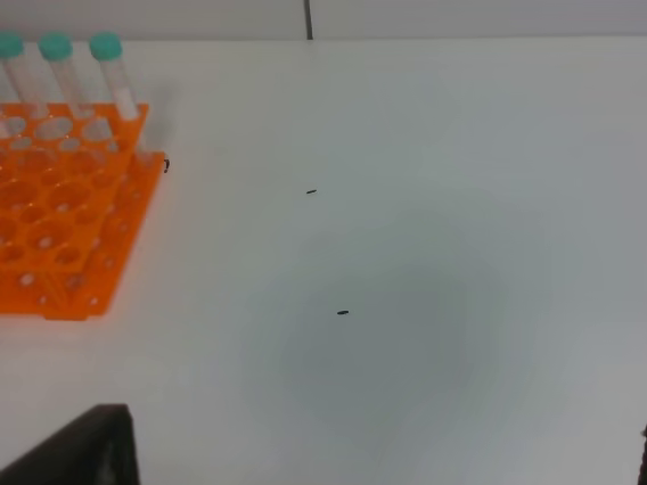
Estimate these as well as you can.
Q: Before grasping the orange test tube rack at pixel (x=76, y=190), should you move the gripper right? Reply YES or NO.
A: NO
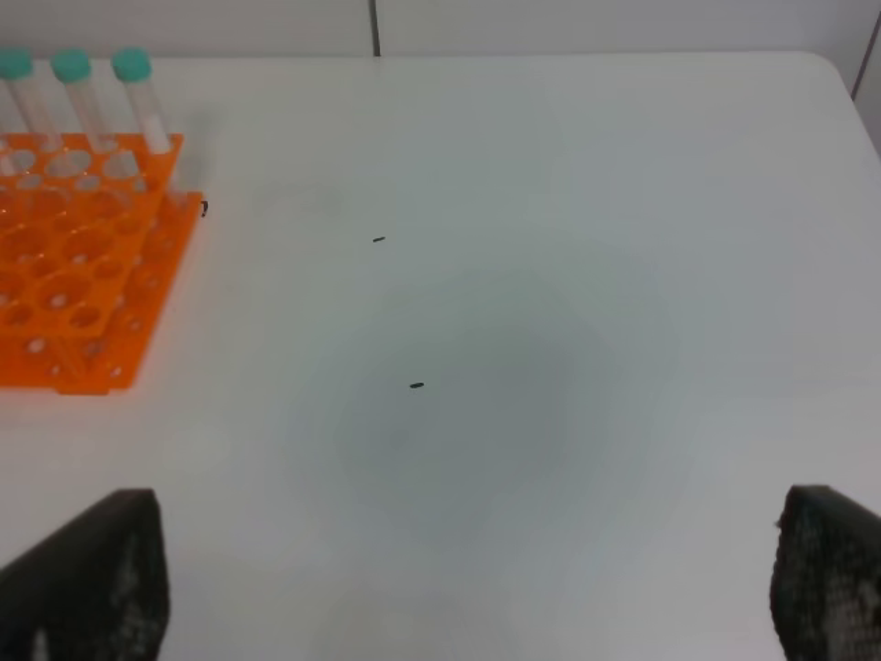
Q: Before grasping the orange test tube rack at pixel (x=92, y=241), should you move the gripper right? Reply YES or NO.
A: NO
